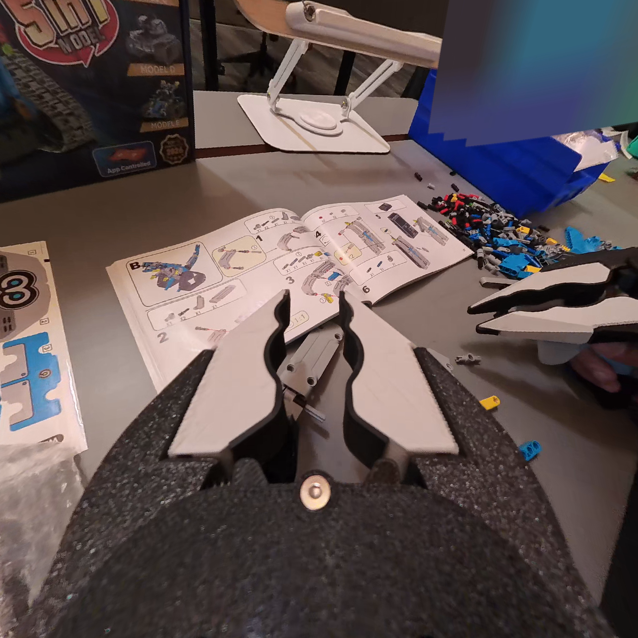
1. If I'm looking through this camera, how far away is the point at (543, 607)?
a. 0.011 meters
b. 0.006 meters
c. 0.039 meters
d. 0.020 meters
c.
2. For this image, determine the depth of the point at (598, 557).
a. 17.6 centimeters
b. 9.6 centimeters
a.
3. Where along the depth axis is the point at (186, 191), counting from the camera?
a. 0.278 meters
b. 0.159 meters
a.
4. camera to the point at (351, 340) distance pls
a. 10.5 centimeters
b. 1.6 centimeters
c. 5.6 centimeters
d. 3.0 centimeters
a.
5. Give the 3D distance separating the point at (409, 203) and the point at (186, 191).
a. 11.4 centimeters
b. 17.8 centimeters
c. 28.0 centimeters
c.
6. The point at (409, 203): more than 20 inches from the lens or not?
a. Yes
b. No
b.
